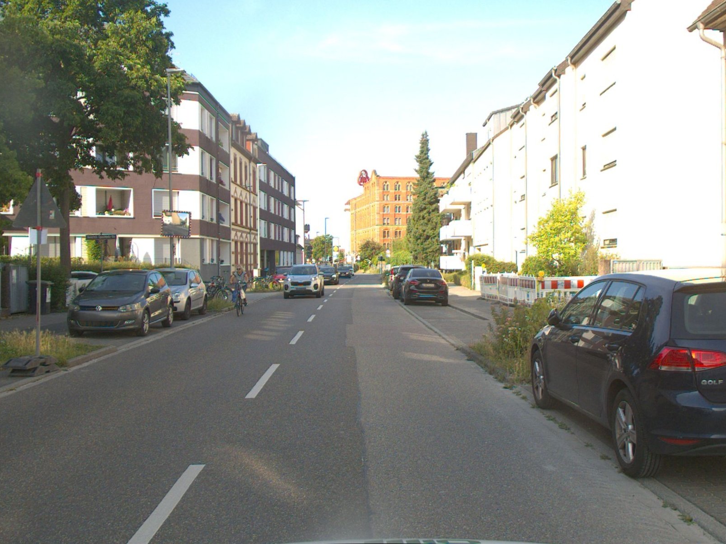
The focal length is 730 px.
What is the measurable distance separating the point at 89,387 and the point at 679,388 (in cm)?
752

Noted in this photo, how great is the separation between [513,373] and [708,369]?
5297mm

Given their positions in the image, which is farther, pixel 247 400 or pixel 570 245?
pixel 570 245

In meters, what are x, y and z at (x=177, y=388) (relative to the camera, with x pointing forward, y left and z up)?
(9.41, 2.36, -1.42)

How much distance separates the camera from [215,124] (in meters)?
54.9

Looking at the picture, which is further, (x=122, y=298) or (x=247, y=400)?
(x=122, y=298)

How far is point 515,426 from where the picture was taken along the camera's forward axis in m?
6.98

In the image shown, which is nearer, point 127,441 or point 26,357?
point 127,441

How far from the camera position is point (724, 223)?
1522 cm

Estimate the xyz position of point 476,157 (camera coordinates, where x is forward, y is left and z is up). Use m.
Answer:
(56.15, -8.76, 8.42)

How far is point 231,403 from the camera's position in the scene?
27.3 ft

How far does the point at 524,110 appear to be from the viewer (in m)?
39.0

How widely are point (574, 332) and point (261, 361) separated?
21.0ft

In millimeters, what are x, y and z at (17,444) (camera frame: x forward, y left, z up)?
(6617, 3076, -1461)

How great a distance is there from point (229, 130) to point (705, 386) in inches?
2304

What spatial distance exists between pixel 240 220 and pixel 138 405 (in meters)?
58.2

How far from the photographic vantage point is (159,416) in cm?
757

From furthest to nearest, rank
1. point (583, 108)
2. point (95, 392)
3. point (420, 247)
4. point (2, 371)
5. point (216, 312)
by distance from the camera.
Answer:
point (420, 247) → point (583, 108) → point (216, 312) → point (2, 371) → point (95, 392)

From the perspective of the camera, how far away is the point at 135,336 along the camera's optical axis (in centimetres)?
1683

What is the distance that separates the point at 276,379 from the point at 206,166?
43560 millimetres

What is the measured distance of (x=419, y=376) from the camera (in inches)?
404

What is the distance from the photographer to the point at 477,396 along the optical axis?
8.65 meters

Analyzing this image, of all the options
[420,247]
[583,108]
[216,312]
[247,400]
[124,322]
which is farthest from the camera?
[420,247]
